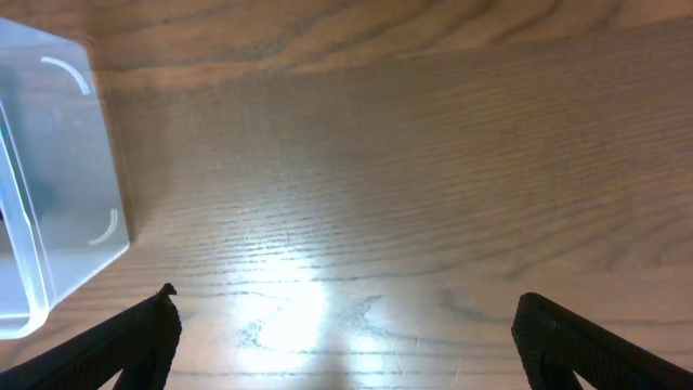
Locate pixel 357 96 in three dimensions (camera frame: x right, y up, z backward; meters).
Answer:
(0.011, 0.070, -0.254)

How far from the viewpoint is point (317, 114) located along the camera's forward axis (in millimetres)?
258

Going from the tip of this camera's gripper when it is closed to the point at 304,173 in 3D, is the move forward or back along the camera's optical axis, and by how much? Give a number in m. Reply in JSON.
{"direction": "forward", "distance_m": 0.174}

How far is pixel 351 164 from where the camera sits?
0.871 feet

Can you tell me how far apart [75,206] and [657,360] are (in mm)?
352

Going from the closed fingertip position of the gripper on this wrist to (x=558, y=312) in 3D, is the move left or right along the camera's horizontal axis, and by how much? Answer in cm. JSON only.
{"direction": "right", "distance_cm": 4.9}

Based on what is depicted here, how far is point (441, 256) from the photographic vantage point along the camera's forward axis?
0.279 metres

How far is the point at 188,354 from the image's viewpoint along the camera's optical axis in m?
0.314

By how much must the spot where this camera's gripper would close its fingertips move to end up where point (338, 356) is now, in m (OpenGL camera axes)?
(-0.004, -0.108, -0.211)

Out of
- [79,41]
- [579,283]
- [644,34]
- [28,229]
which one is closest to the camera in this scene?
[28,229]

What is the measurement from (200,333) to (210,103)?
19.7 centimetres

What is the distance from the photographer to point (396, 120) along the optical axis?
25.6cm

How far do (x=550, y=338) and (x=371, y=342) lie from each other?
0.793ft

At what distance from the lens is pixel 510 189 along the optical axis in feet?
0.863

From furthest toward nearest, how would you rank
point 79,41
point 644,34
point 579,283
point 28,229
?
point 579,283 > point 79,41 > point 644,34 > point 28,229

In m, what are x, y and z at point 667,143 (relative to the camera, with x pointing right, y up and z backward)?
(0.232, 0.036, -0.249)

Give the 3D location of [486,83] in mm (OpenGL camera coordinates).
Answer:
(101, 77, -247)

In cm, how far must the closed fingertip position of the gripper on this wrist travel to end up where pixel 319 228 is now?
18.5

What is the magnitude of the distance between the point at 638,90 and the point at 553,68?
61 mm

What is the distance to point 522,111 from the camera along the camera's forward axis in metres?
0.250

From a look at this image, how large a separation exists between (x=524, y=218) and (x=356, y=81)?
16.3 cm

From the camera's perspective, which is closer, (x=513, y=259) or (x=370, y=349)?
(x=513, y=259)

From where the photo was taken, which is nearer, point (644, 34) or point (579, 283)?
point (644, 34)

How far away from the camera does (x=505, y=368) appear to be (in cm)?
29.9

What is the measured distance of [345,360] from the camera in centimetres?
30.6

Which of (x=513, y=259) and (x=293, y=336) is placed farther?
(x=293, y=336)
